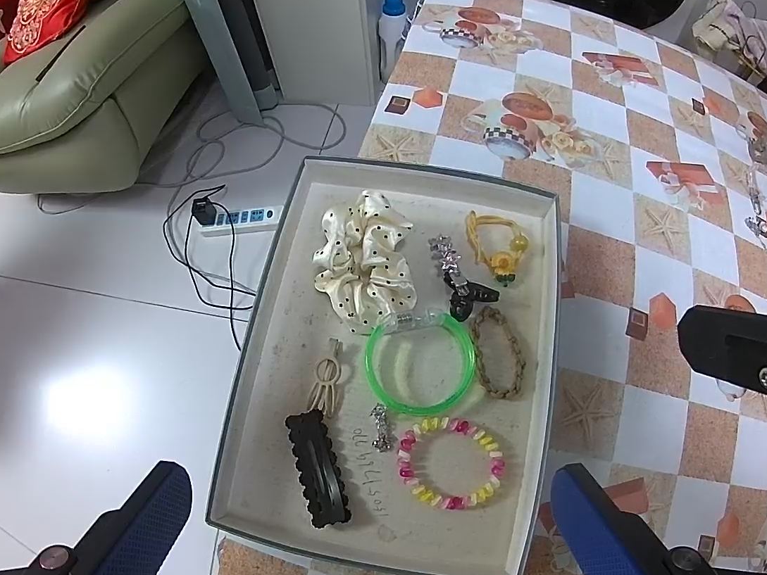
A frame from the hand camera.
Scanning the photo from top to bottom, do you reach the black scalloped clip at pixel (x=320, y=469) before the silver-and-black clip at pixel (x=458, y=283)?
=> no
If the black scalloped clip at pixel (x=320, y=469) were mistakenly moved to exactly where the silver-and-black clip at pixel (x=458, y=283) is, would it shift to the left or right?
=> right
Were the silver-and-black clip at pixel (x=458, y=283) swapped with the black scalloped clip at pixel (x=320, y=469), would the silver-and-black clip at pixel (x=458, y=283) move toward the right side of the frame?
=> no
